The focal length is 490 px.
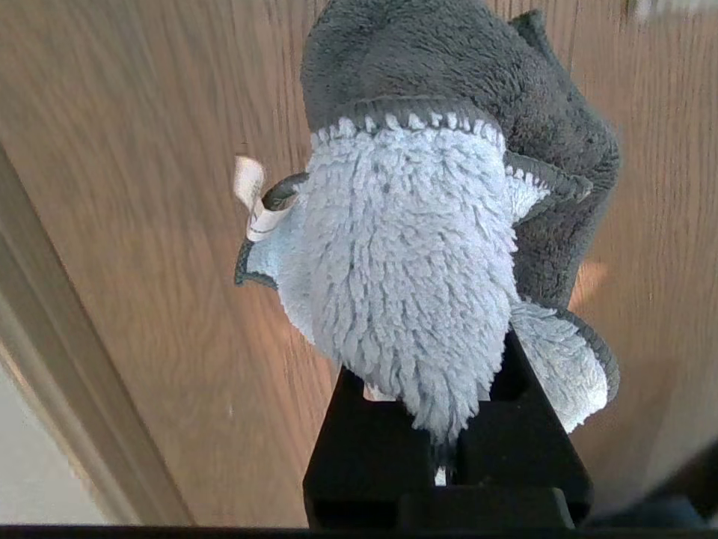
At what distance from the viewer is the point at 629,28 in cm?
27.8

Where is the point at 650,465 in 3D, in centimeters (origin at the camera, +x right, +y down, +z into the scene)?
(30.2, 20.3, 49.0)

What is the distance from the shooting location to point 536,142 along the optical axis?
0.129 meters

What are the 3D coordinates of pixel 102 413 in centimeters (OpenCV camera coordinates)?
(-21.3, 12.0, 41.1)

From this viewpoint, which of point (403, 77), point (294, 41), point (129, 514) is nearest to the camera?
point (403, 77)

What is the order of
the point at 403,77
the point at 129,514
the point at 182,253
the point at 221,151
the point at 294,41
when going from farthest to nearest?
1. the point at 129,514
2. the point at 182,253
3. the point at 221,151
4. the point at 294,41
5. the point at 403,77

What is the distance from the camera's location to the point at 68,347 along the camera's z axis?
377 mm

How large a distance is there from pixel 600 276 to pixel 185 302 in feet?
1.065

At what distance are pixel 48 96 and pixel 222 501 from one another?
0.429 metres

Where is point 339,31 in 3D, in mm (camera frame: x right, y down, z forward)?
(-5, -62, 129)

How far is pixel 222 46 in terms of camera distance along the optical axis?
290 mm

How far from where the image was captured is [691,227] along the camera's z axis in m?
0.346

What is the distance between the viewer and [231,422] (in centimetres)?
46.7

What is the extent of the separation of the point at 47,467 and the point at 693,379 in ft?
1.765

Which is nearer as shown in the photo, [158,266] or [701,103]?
[701,103]

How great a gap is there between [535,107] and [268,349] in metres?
0.335

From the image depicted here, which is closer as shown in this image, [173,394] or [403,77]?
[403,77]

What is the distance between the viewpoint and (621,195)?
13.20 inches

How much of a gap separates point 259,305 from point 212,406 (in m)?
0.129

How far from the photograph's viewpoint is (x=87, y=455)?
399 millimetres

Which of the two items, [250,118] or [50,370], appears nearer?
[250,118]

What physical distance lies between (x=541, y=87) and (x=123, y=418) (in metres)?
0.442

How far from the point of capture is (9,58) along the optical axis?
297 mm
